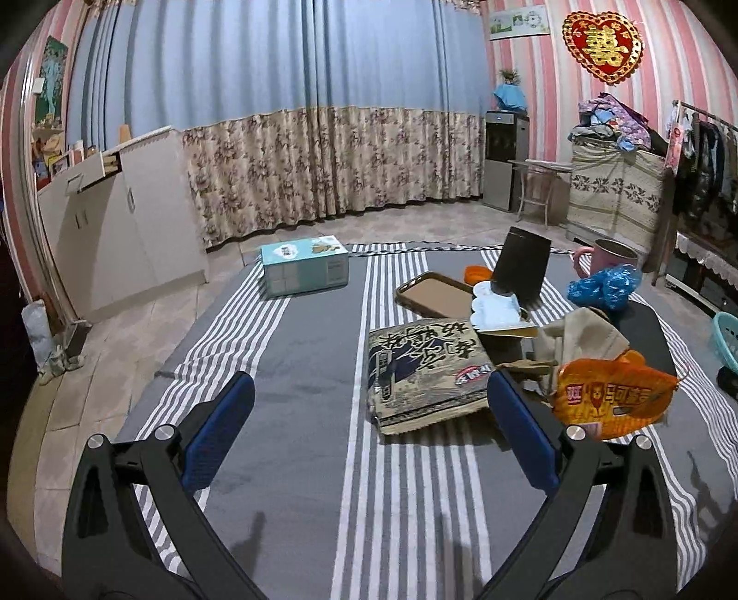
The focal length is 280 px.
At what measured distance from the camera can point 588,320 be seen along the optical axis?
0.189 meters

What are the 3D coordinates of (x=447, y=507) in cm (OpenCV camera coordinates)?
(4.6, 12.6, 12.8)

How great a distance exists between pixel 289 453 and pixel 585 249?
1.404 feet

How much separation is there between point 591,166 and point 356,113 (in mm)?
1896

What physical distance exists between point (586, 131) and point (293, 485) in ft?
7.902

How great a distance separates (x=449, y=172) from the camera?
260.8 cm

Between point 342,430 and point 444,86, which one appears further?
point 444,86

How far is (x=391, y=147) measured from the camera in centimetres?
228.5

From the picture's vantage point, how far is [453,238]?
1.867 m

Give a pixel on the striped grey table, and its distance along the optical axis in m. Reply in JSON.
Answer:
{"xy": [300, 351], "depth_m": 0.257}

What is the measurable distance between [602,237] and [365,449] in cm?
227.9

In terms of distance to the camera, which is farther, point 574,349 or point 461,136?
point 461,136

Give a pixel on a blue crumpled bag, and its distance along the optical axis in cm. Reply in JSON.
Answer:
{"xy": [604, 285], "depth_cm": 25.6}

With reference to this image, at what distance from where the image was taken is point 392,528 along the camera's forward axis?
120 mm

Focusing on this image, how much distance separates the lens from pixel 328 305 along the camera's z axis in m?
0.326

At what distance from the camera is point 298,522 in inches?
4.84

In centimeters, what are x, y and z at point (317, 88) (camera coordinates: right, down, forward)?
(-39.4, -156.7, 174.4)

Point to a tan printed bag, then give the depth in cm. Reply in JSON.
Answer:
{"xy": [422, 369], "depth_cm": 20.5}

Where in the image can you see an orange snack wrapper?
(610, 394)

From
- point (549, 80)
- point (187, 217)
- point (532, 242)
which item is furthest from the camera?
point (549, 80)

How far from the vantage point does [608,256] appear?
10.96 inches
